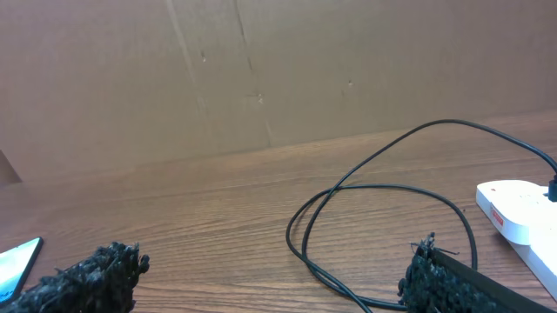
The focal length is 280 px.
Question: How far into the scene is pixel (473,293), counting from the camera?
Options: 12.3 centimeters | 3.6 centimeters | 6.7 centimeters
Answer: 6.7 centimeters

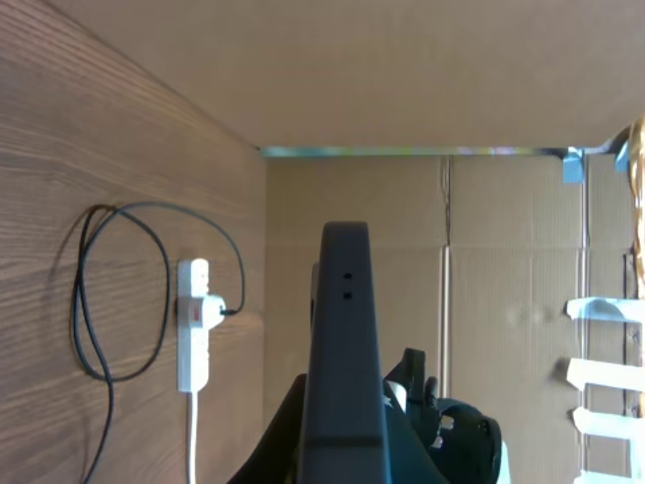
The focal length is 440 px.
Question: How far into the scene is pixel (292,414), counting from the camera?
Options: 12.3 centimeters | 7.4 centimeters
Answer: 7.4 centimeters

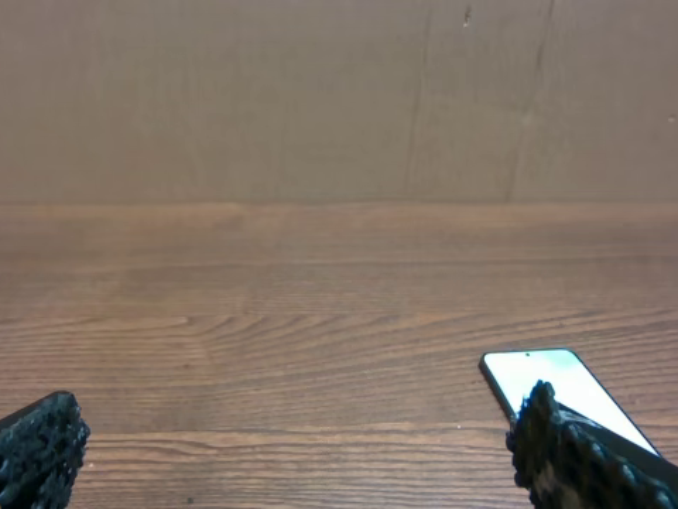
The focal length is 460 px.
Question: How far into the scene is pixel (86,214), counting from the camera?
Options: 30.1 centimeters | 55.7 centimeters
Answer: 55.7 centimeters

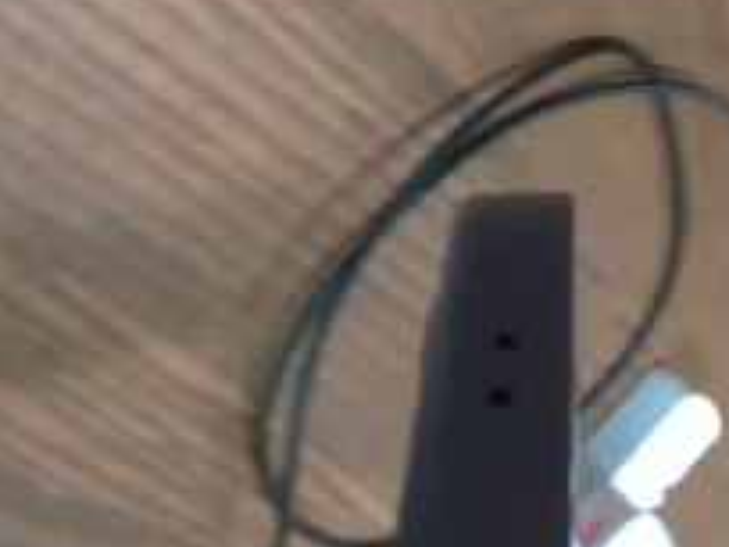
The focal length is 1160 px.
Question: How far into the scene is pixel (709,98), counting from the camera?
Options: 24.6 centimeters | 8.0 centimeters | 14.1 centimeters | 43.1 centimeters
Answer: 43.1 centimeters

